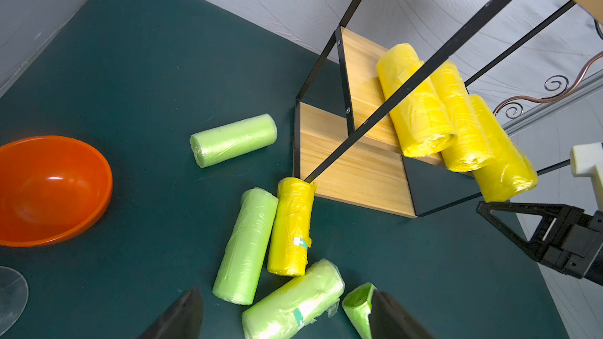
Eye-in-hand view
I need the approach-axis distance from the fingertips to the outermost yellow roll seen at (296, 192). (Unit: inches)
About 9 inches, forward only.
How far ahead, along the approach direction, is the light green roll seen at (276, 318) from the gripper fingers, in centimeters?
Roughly 10 centimeters ahead of the tips.
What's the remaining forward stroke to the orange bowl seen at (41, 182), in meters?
I'd say 0.16 meters.
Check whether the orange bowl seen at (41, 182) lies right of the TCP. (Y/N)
N
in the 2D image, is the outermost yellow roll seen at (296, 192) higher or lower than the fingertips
In the 2D image, the outermost yellow roll seen at (296, 192) appears higher than the fingertips.
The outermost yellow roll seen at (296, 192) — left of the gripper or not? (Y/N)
N
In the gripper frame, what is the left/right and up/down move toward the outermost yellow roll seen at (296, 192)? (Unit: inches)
Shift 1 inch to the right and 3 inches down.
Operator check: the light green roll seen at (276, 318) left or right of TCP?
That's left.
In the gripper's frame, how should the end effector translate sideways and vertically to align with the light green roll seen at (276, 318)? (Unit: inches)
Aligning the claw with the light green roll seen at (276, 318) in the gripper's frame takes 1 inch left and 7 inches down.
